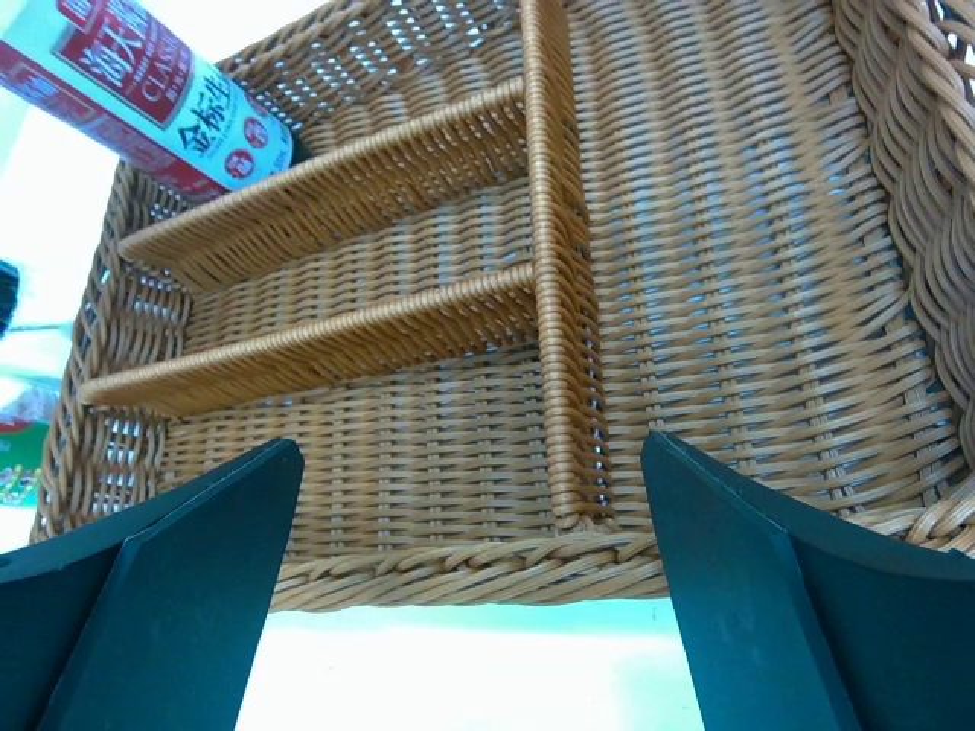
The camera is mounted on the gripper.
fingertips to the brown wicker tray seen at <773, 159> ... 6.7 in
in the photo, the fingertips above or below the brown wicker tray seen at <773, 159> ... below
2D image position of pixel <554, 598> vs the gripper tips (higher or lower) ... lower
